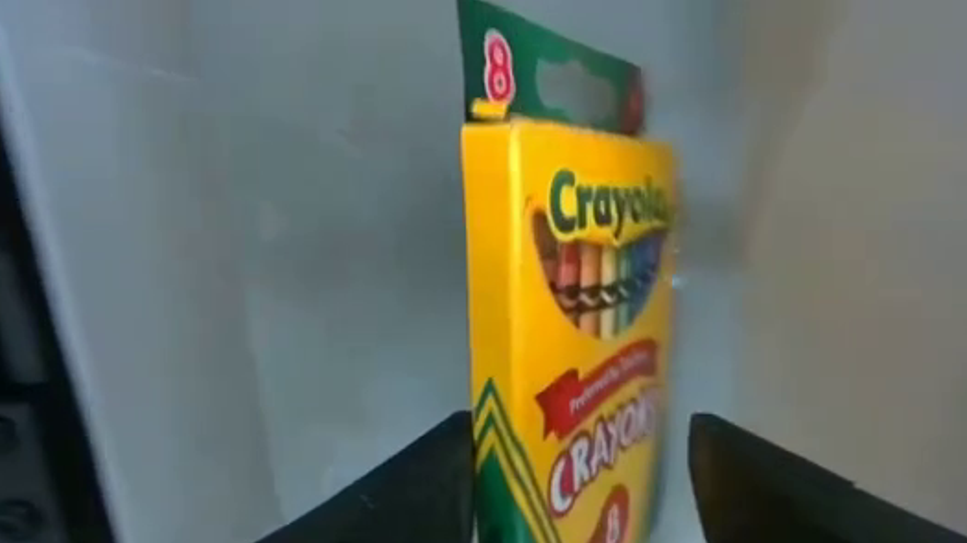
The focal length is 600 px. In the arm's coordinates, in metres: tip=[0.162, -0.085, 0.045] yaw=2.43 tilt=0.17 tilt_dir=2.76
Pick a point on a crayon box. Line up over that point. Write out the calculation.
Crayon box: pixel (570, 345)
Where the gripper would land: (585, 435)
Error right in the picture ~ -0.004 m
Error up in the picture ~ 0.020 m
Picture right, in the arm's axes = (cos(yaw), sin(yaw)) = (cos(2.43), sin(2.43)) = (-0.757, 0.653)
Picture up, in the arm's axes = (-sin(yaw), cos(yaw)) = (-0.653, -0.757)
Move = error right * picture right + error up * picture up = -0.004 * (-0.757, 0.653) + 0.020 * (-0.653, -0.757) = (-0.010, -0.018) m
New position = tip + move = (0.162, -0.085) + (-0.010, -0.018) = (0.152, -0.103) m
Distance to move = sqrt((-0.010)**2 + (-0.018)**2) = 0.021 m
Lined up before the move (within 0.02 m)? 0.021 >= 0.02, so no
